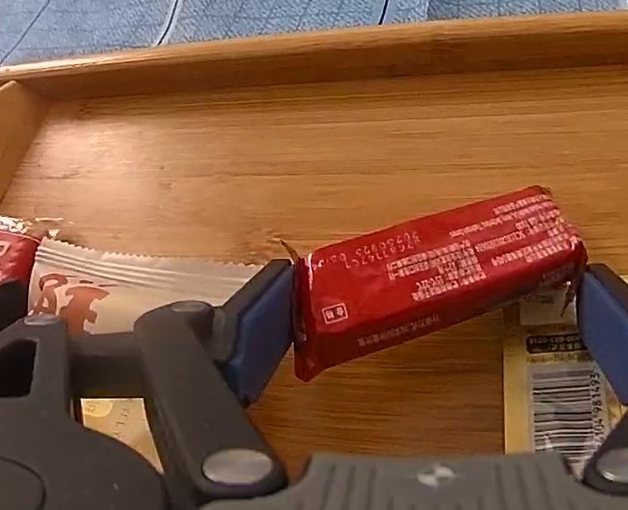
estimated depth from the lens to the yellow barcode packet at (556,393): 0.154 m
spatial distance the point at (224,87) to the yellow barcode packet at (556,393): 0.168 m
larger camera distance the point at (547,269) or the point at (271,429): the point at (271,429)
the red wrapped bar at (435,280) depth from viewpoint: 0.139 m
